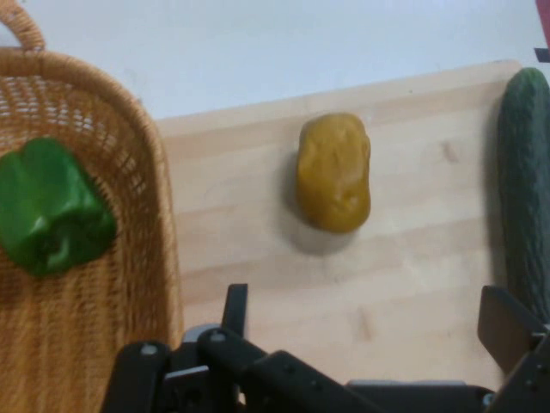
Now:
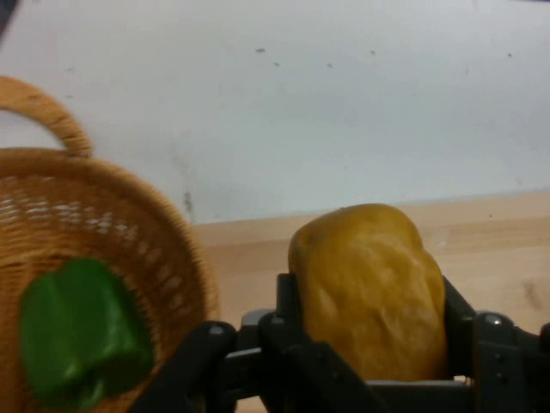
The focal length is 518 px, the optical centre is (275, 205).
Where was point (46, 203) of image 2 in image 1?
[6, 105]
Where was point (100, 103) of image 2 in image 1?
[50, 28]
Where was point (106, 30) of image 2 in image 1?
out of view
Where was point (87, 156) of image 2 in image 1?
[40, 49]
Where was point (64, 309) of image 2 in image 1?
[28, 176]
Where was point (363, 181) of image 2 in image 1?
[298, 74]
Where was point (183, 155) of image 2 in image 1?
[131, 66]
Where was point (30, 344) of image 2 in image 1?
[1, 206]
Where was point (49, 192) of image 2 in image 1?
[7, 93]
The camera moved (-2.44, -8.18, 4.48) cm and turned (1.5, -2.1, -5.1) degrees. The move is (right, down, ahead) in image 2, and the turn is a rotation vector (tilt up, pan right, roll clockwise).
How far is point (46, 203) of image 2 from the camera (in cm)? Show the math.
In image 1: (6, 105)
Lens distortion: small
With the camera's turn undone = (6, 105) rotated by (-1.5, 2.1, 5.1) degrees = (40, 99)
Disparity in y = 99 - 203 = -104 px
Pixels from centre = 99 - 205 = -106 px
Depth = (focal length * move down - pixels from centre * move ahead) / disparity = (518 * (-8.18) - (-106) * 4.48) / (-104) = (-4237.24 - (-474.88)) / (-104) = -3762.36 / (-104) = 36.2 cm
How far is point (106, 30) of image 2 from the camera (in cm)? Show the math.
In image 1: out of view, so can't triangulate
Depth ~ 51.4 cm
